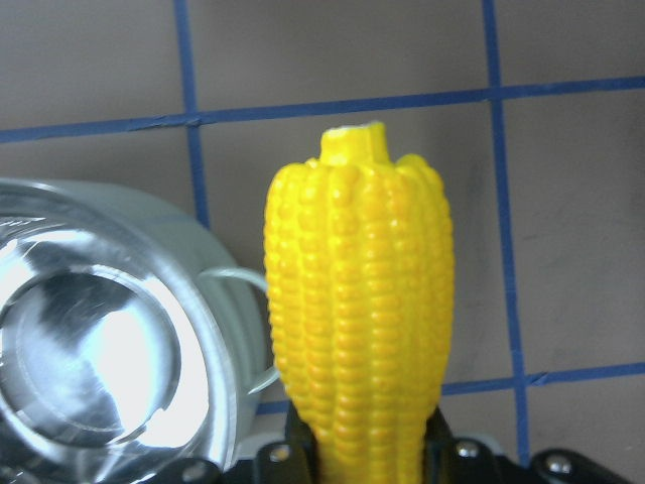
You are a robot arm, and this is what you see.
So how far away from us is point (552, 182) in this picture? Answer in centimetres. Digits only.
38.3
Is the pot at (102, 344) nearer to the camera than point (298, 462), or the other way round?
point (298, 462)
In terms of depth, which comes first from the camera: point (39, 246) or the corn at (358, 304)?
corn at (358, 304)
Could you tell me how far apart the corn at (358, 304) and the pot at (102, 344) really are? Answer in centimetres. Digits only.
30.1
